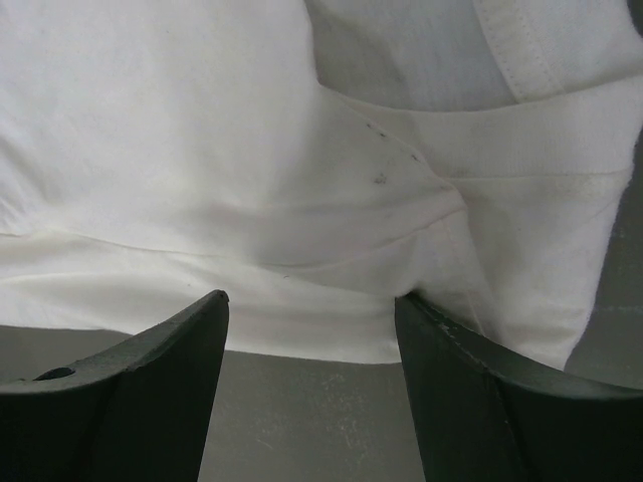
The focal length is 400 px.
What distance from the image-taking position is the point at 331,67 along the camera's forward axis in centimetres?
12.3

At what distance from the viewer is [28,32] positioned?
0.161 metres

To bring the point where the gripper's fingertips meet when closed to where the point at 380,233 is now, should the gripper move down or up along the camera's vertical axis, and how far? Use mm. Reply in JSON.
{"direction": "up", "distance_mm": 24}

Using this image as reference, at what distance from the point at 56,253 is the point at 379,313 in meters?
0.168

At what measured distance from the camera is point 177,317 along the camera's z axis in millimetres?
112

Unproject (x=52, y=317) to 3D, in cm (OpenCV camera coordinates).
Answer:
(-15.5, 4.2, 22.5)

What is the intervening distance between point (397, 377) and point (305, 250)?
68 millimetres

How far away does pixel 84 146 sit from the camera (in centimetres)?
17.3

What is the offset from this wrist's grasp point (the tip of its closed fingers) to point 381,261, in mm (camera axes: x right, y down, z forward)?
(25, -14, -12)

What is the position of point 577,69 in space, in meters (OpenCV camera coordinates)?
(0.065, -0.044, 0.099)

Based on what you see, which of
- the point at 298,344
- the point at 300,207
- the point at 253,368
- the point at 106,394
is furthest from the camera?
the point at 253,368

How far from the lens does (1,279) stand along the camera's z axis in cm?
21.9

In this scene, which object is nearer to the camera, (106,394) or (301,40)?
(106,394)

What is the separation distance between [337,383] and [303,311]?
1.68 inches

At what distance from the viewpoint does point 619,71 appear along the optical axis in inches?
3.76

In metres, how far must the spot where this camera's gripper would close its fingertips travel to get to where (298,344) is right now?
0.031

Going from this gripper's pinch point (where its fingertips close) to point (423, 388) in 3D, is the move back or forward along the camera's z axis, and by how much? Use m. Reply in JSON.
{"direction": "back", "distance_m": 0.037}

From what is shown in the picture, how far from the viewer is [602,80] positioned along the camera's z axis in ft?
0.320

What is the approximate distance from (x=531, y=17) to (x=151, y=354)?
0.404 ft

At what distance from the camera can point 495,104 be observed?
11.0 centimetres

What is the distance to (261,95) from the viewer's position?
0.133m

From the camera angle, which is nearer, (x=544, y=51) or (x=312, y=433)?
(x=544, y=51)

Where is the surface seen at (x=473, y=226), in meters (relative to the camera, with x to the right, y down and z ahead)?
(0.047, -0.006, 0.122)

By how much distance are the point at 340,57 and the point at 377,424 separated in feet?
0.505

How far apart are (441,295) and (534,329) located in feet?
0.104

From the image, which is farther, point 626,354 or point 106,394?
point 626,354

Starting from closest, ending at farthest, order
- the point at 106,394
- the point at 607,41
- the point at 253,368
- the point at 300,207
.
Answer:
1. the point at 106,394
2. the point at 607,41
3. the point at 300,207
4. the point at 253,368
